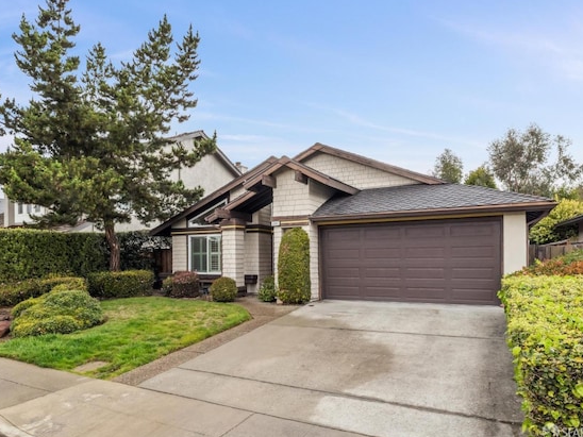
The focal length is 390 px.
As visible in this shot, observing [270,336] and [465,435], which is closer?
[465,435]

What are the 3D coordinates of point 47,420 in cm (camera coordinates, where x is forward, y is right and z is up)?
(438, -283, -235)

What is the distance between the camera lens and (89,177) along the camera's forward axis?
468 inches

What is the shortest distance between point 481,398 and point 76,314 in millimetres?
8074

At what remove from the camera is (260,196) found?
13.6 metres

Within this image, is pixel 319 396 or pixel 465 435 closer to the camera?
pixel 465 435

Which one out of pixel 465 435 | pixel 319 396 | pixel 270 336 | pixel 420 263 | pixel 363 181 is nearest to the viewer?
pixel 465 435

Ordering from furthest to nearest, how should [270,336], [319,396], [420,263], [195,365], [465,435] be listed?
1. [420,263]
2. [270,336]
3. [195,365]
4. [319,396]
5. [465,435]

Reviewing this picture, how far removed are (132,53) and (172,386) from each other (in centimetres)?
1240

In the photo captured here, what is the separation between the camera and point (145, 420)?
14.4ft

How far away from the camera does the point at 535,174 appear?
30.6 m

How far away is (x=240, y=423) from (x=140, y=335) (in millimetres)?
4361

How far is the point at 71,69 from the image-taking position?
39.4 ft

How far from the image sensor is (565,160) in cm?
3119

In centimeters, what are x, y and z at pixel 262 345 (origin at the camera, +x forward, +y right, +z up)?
(732, -56, -239)

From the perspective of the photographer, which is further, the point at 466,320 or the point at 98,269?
the point at 98,269

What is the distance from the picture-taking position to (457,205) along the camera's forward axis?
10.3 m

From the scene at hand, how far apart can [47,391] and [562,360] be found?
5938 mm

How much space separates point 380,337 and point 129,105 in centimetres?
1008

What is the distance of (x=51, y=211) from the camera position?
42.3ft

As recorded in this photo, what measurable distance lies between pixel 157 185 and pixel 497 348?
11.7m

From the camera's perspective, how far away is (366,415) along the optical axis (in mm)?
4396

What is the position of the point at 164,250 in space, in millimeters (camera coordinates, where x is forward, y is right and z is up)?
(16625, -5541, -1388)
